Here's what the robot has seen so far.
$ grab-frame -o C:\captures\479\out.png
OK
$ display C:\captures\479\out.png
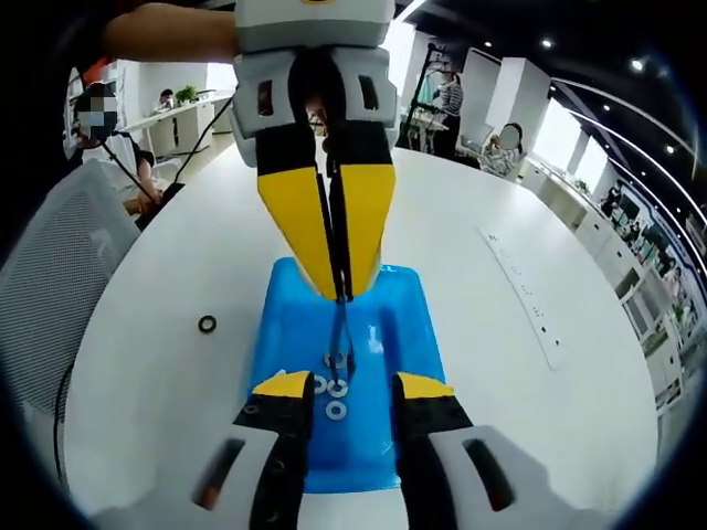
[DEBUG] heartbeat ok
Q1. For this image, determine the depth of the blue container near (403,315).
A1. 8.0 inches.

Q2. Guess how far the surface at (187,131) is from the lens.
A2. 85.6 inches.

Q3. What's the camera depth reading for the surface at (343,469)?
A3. 4.7 inches.

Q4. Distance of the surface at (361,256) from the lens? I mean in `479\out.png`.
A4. 3.1 inches.

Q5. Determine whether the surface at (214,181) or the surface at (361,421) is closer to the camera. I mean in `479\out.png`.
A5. The surface at (361,421).

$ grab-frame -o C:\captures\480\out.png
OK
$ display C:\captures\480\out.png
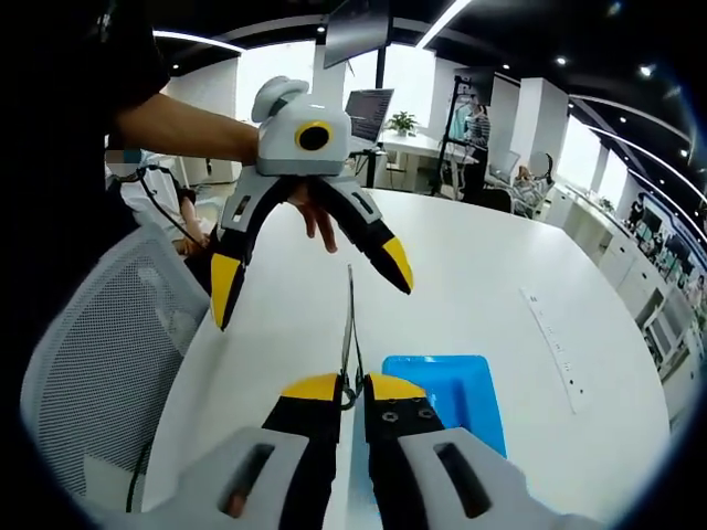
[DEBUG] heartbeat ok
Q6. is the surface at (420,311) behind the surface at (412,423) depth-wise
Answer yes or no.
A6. Yes.

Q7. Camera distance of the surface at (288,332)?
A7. 11.6 inches.

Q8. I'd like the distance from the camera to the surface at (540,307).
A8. 14.3 inches.

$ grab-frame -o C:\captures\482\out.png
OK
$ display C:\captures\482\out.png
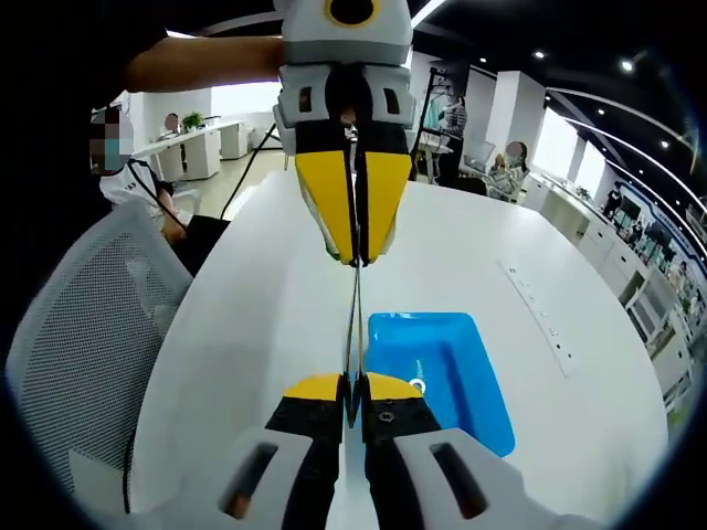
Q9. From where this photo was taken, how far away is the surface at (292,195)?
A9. 22.1 inches.

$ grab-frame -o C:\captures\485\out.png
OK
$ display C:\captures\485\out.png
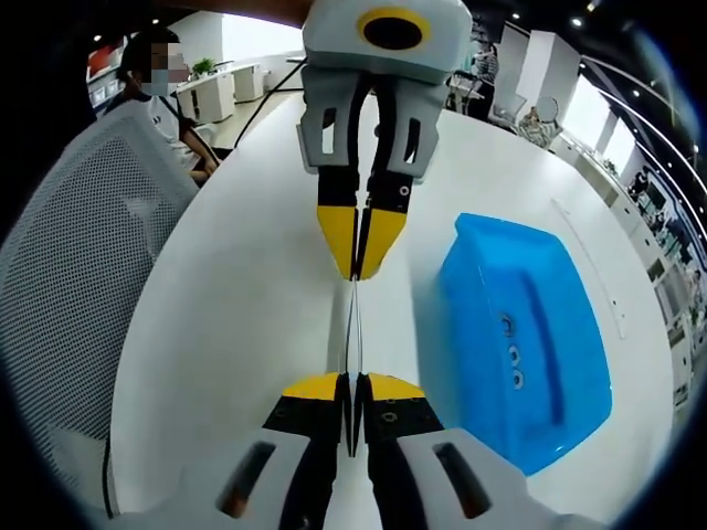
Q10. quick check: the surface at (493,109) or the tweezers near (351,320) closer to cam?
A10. The tweezers near (351,320).

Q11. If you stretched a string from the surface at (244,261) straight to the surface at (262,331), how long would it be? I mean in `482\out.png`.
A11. 5.7 inches.

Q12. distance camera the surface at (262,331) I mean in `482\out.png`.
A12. 10.1 inches.

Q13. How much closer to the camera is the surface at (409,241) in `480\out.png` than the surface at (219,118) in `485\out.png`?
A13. 69.8 inches.

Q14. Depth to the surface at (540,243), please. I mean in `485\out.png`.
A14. 6.3 inches.

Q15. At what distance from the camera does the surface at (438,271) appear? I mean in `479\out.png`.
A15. 11.3 inches.

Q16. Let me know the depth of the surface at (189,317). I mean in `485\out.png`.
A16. 5.4 inches.

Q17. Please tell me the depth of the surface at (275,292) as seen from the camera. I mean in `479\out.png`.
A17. 6.6 inches.

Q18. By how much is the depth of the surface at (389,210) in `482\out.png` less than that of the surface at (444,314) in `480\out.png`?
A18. 10.0 inches.

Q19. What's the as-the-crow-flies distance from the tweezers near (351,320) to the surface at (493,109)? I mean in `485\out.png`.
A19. 133.5 inches.

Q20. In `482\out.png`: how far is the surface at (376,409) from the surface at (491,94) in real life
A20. 190.3 inches.

